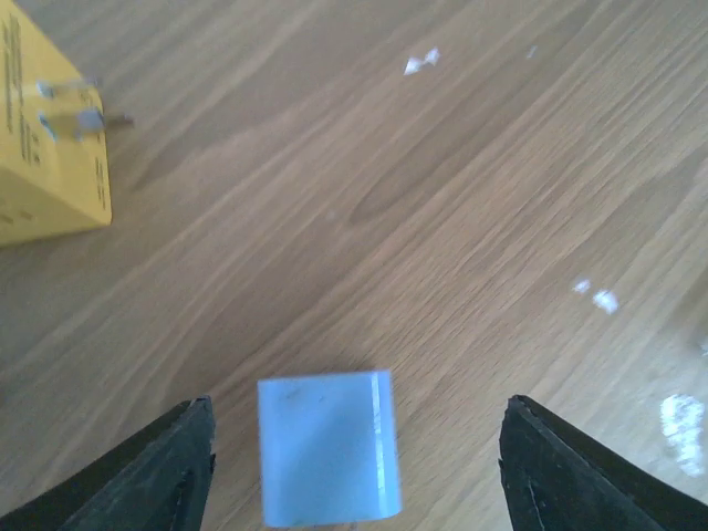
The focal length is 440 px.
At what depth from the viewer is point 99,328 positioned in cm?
16.2

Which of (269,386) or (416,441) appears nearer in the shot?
(269,386)

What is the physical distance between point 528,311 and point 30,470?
188 millimetres

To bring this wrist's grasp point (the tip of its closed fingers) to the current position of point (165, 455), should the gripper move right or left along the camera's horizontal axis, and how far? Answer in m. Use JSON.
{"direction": "left", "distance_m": 0.031}

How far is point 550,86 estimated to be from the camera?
185 mm

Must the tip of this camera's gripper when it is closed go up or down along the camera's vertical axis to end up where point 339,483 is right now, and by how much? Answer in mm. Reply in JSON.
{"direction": "down", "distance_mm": 27}

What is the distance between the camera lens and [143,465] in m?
0.066

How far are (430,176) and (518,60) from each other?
6.8 cm

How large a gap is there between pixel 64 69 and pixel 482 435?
200 millimetres

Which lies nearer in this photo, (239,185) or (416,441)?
(416,441)

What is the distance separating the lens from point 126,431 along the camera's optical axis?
15.4 centimetres

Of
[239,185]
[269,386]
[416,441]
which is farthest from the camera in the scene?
[239,185]

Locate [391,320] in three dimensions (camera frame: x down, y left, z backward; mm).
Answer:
(19, -14, -163)

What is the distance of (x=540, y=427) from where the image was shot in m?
0.075

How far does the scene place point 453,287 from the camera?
166mm

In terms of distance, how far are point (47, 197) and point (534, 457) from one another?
153 millimetres

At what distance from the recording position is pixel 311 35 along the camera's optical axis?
0.622 feet

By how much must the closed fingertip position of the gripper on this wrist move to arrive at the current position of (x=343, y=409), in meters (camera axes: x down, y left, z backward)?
(0.007, 0.003, -0.033)

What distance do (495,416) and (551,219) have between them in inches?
3.14

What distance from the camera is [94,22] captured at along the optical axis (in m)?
0.191

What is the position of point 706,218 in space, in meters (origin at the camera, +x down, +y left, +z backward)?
(-0.021, -0.142, -0.173)

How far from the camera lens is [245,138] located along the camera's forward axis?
0.586 feet

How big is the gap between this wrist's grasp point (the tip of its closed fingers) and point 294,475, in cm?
4.3

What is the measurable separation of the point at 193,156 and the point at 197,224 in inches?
1.15

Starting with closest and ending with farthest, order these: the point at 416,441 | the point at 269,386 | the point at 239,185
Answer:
the point at 269,386 → the point at 416,441 → the point at 239,185

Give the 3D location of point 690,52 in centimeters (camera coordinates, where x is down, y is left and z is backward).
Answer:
(-9.6, -14.9, -18.9)
